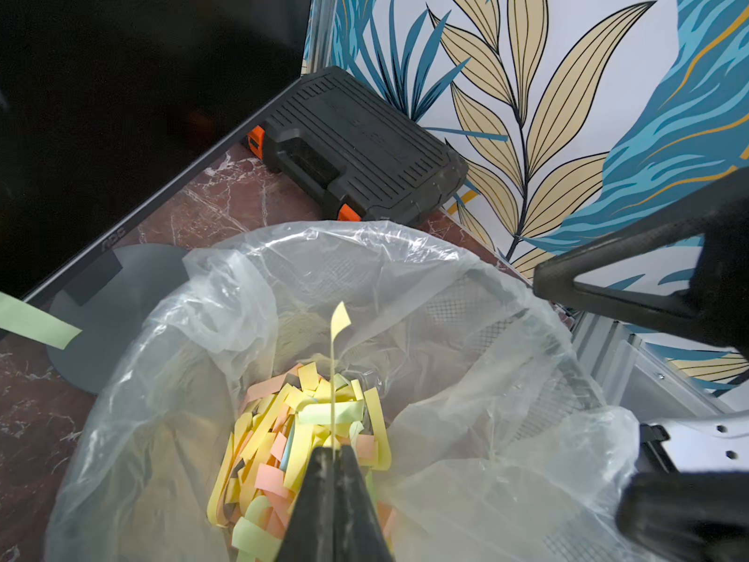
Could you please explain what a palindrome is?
A palindrome is a word or phrase that reads the same forwards and backwards, such as "level".
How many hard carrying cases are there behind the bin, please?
Just one
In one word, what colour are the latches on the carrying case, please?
Orange
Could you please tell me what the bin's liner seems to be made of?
Translucent plastic
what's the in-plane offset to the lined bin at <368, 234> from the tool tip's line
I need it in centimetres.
2.2 centimeters right / 2.7 centimeters up
